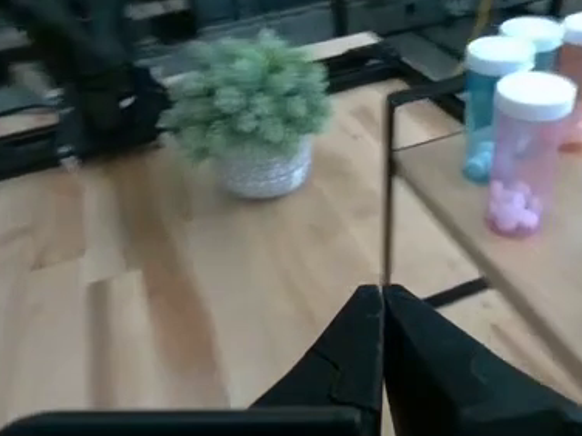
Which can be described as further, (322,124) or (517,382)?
(322,124)

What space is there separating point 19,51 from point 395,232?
0.318 m

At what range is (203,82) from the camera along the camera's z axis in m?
0.425

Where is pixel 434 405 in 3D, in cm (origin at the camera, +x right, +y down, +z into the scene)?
(1.9, 2.5, 6.6)

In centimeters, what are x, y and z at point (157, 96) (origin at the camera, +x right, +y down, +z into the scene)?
(-16.0, -14.7, 62.8)

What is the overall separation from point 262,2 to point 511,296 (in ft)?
12.277

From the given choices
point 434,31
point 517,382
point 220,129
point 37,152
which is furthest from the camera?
point 434,31

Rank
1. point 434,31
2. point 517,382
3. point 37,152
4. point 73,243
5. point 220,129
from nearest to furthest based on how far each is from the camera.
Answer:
point 517,382
point 220,129
point 73,243
point 37,152
point 434,31

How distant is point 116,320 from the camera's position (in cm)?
39.5

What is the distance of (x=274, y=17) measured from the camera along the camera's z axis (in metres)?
3.572

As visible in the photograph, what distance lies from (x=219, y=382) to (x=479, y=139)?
22.8 centimetres

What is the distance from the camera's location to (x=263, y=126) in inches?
16.24

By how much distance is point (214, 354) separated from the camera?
0.356m

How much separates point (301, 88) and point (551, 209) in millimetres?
264

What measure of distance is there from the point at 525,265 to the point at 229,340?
0.233 m

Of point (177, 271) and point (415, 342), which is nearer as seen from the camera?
point (415, 342)

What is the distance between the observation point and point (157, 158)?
1.903 ft

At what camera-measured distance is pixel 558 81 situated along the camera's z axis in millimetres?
168

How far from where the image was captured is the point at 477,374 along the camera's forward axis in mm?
64

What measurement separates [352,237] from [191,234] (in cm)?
14.6

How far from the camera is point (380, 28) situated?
3.131 m

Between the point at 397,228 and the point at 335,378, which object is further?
the point at 397,228

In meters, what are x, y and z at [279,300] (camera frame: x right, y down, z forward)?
(-0.008, 0.063, 0.387)
